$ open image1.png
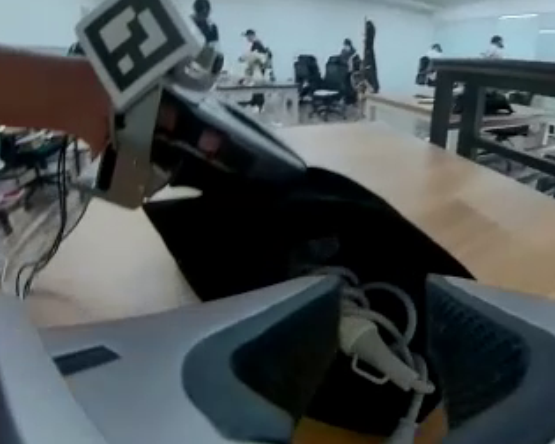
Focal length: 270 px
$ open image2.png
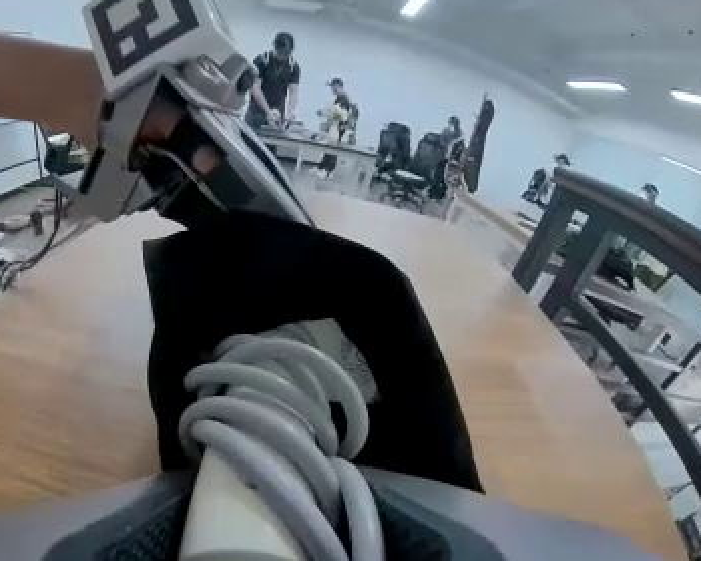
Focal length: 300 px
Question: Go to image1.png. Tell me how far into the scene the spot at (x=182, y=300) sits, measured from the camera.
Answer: 28.2 cm, roughly.

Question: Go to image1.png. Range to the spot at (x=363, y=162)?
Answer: I'd say 55.0 cm.

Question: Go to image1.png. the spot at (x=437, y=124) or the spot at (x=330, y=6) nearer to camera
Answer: Looks like the spot at (x=437, y=124).

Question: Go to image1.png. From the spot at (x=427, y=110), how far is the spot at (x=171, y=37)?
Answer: They're about 133.9 cm apart.

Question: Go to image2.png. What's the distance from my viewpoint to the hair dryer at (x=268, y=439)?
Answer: 8.4 cm or so.

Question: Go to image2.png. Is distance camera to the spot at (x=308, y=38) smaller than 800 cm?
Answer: yes

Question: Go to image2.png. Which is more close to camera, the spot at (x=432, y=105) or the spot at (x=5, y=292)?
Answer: The spot at (x=5, y=292), by the look of it.

